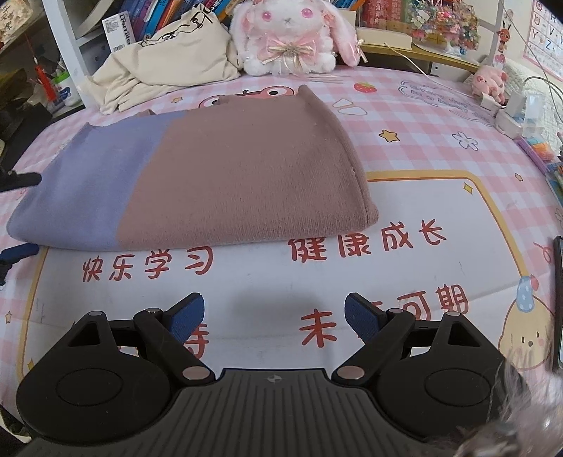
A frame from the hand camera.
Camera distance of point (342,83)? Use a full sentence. Point (342,83) is at a depth of 35.8 centimetres.
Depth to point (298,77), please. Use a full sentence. Point (298,77) lies at roughly 37.4 centimetres from the camera.
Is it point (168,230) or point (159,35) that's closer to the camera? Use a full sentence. Between point (168,230) and point (159,35), the one more in the foreground is point (168,230).
